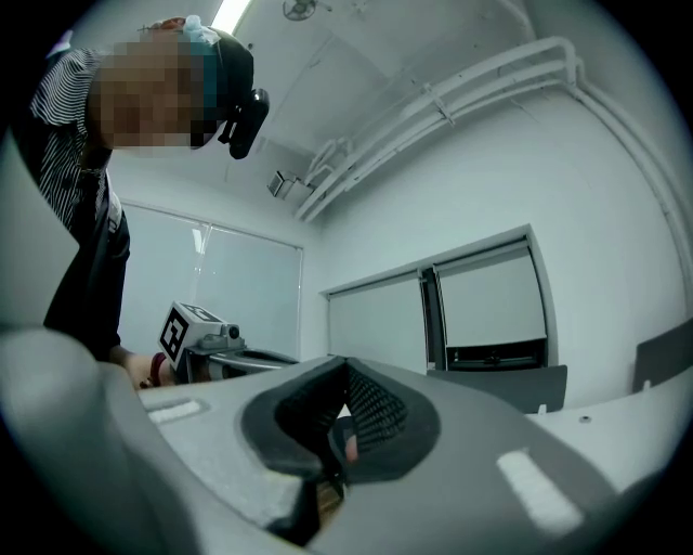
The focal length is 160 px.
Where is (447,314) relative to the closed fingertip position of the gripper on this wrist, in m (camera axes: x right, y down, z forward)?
(0.783, 0.248, 1.015)

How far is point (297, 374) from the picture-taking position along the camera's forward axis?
0.283 feet

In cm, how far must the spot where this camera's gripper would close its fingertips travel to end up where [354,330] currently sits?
177.5

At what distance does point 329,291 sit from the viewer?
2120 millimetres

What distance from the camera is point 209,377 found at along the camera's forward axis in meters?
0.14

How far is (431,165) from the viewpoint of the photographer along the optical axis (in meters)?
1.21

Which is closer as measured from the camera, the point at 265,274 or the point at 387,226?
the point at 387,226

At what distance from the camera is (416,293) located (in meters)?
1.32

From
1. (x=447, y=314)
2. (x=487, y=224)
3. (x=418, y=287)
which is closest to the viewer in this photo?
(x=487, y=224)

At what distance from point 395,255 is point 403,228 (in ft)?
0.83

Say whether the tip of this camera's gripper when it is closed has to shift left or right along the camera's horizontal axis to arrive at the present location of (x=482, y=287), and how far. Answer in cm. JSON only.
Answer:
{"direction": "right", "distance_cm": 96.9}

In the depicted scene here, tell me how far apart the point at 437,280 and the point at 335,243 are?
1372 mm

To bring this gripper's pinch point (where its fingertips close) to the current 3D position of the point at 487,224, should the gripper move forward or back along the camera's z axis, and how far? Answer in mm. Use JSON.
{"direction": "forward", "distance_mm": 734}

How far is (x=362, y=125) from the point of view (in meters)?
1.67

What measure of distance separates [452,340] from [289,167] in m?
3.10

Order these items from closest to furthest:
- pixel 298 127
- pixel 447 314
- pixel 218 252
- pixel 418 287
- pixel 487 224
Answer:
1. pixel 487 224
2. pixel 447 314
3. pixel 418 287
4. pixel 218 252
5. pixel 298 127

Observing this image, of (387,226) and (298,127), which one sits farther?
(298,127)

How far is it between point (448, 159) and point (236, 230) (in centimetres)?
228.6

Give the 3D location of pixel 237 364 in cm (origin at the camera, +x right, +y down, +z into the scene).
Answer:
(-11.3, 9.2, 13.8)

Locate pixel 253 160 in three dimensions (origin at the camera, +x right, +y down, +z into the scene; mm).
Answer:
(-1388, -1715, 1944)

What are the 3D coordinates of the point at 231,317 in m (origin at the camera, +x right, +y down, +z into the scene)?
(-1.198, 0.428, 1.456)

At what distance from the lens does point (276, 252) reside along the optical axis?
6.430 ft

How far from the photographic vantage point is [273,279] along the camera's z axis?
186.0 centimetres

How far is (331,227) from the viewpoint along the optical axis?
2.30 meters

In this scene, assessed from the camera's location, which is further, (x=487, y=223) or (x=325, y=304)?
(x=325, y=304)

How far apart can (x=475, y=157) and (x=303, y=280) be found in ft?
7.28

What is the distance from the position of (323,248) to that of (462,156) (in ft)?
6.47
